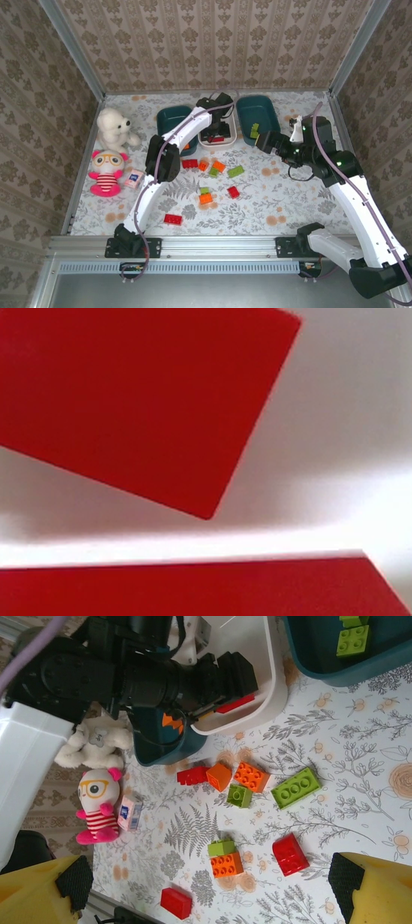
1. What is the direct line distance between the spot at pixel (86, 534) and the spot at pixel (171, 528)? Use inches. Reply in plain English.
Just about 0.7 inches.
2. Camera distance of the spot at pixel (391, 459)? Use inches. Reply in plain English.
I'd say 4.8 inches.
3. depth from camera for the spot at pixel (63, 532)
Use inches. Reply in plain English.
About 4.6 inches.
